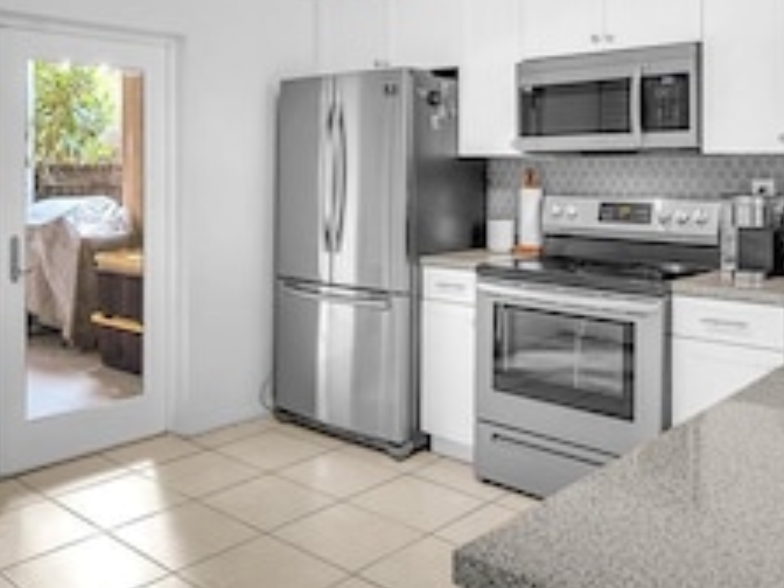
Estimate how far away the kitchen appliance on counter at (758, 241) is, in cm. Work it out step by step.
Opposite edges: (755, 192), (757, 278)
Actual size ≈ 32.2 cm
Apparent size = √((757 - 755)² + (278 - 192)²) = 86 px
Focal length ≈ 890 px
Distance from the camera = focal length × actual size / apparent size = 890 × 32.2 / 86 = 333.2 cm
